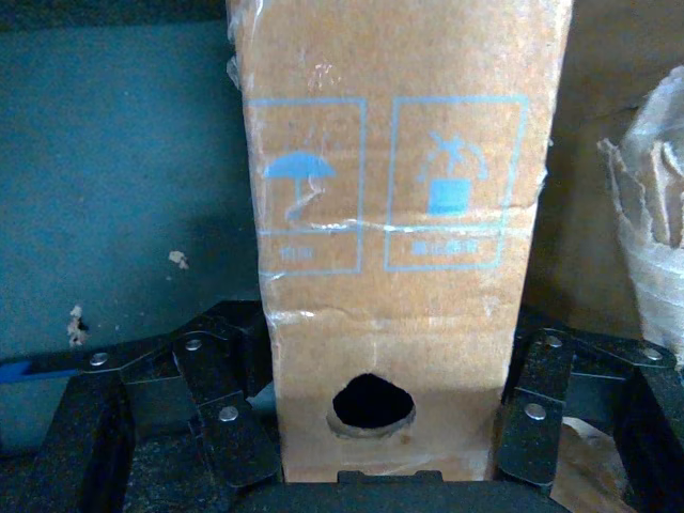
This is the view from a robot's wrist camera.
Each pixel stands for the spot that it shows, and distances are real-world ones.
The vector from point <24, 143> to point <95, 196> has a length of 3.7 centimetres.
The vector from point <74, 127> to point <164, 53> has a length of 5.3 centimetres.
The vector from point <179, 236> to point <61, 276> has a length of 5.9 centimetres.
In this image, the depth of point <179, 236> is roughly 23.0 centimetres.
The distance between the lens and point <5, 192> is 20.9 centimetres.
From the viewpoint of this photo, point <61, 276> is 22.2 centimetres away.
